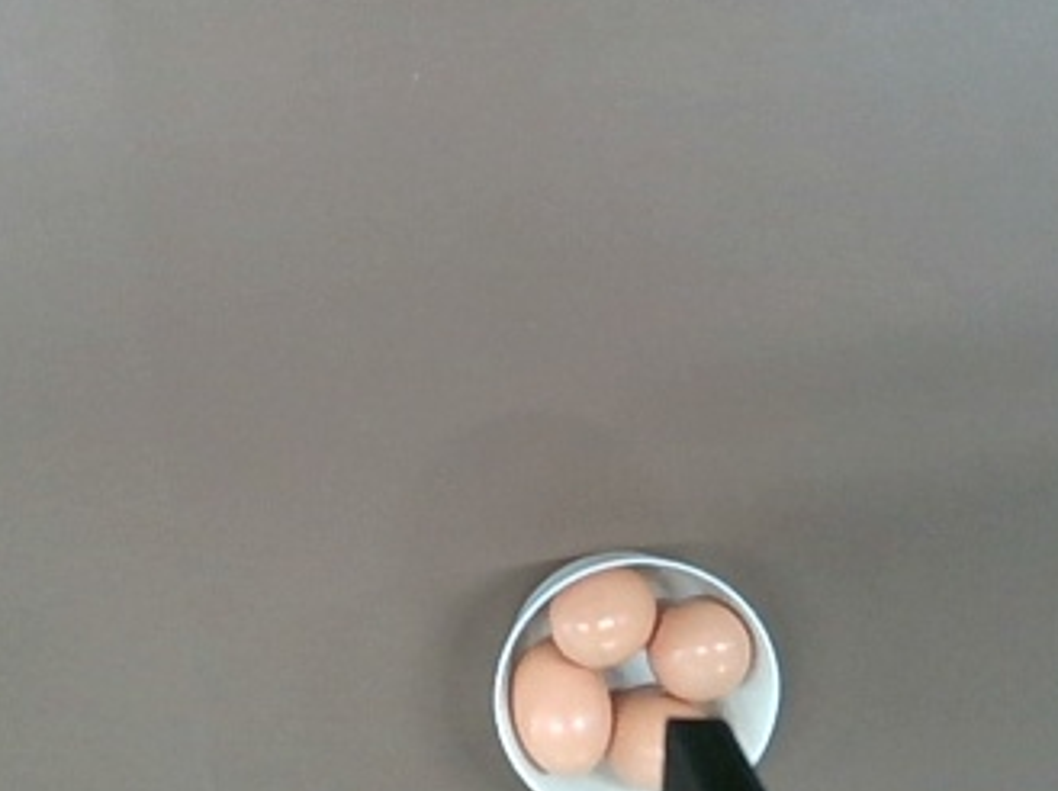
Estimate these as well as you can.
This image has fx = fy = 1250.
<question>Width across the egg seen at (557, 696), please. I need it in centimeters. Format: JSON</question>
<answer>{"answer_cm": 4.0}</answer>
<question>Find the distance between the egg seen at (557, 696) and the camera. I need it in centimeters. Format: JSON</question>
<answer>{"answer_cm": 51.3}</answer>
